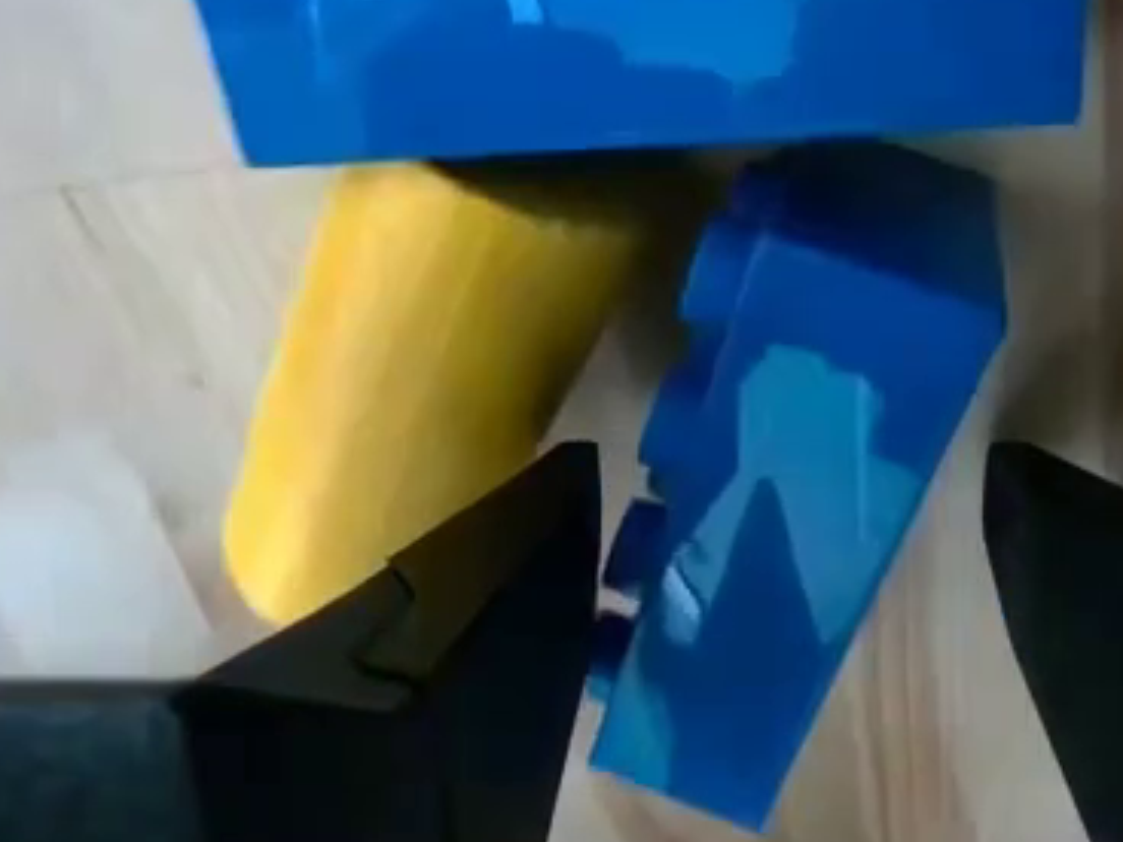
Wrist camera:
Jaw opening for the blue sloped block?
2.3 cm
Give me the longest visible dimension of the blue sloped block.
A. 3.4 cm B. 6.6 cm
B
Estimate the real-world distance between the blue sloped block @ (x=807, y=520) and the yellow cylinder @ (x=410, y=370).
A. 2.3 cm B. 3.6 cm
B
